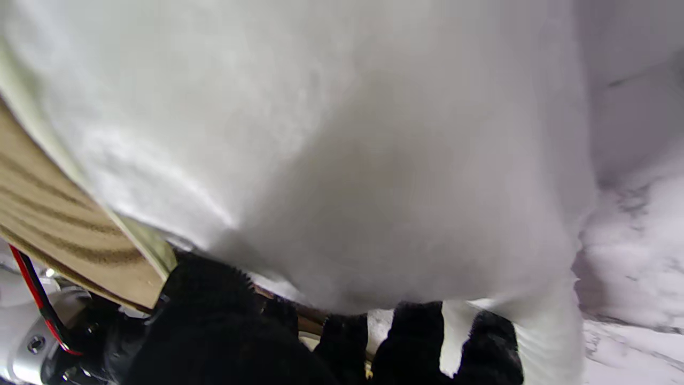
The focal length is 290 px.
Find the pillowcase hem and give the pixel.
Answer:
[53,203]

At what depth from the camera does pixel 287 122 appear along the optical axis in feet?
0.249

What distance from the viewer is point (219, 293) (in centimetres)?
7.1

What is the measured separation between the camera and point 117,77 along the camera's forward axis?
72 millimetres

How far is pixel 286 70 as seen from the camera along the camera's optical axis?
7.3 cm

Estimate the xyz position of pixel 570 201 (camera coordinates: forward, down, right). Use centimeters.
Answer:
(10.4, -0.1, 8.4)

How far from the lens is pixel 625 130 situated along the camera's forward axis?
0.304 feet

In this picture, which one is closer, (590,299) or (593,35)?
(593,35)

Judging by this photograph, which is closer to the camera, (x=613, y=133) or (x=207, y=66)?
(x=207, y=66)

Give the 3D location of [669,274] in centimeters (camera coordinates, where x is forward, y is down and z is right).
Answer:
(12.8, 3.1, 15.0)

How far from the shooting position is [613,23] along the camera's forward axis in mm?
75

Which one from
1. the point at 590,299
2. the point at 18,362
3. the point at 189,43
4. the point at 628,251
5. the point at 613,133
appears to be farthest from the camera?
the point at 18,362

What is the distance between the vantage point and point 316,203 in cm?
8.3

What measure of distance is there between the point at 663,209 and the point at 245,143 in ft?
0.493

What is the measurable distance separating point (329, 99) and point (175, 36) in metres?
0.039

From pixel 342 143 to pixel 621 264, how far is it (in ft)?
0.506

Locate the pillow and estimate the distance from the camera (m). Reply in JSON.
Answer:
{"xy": [342, 133], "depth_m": 0.077}

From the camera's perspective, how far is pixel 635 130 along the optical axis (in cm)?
9.1

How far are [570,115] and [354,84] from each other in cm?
6.5
